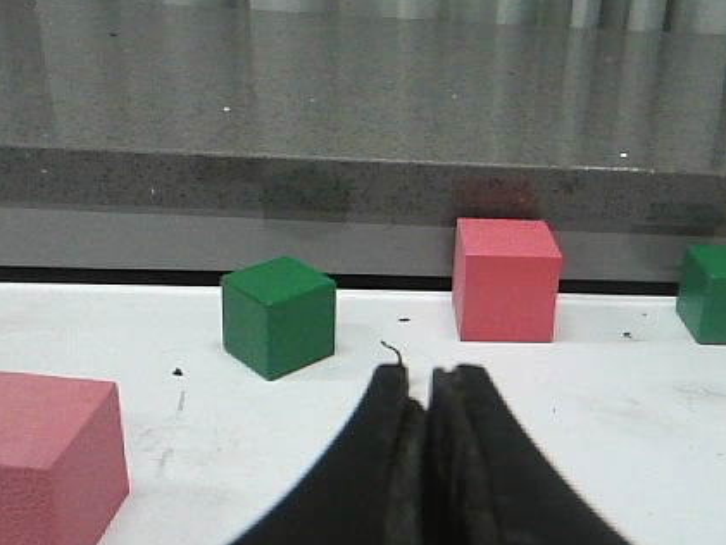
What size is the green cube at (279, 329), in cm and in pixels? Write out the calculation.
Physical size ~ 6.9 cm
Edges: (277, 259), (281, 375)
Size in pixels = sqrt((281 - 277)**2 + (375 - 259)**2) = 116 px
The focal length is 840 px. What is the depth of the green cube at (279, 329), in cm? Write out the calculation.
Depth = focal length * physical size / size in pixels = 840 * 6.9 / 116 = 50.0 cm
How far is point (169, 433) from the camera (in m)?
0.430
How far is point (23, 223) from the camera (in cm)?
56.6
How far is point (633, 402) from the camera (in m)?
0.481
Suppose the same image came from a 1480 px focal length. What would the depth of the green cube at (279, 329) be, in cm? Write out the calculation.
Depth = focal length * physical size / size in pixels = 1480 * 6.9 / 116 = 88.0 cm
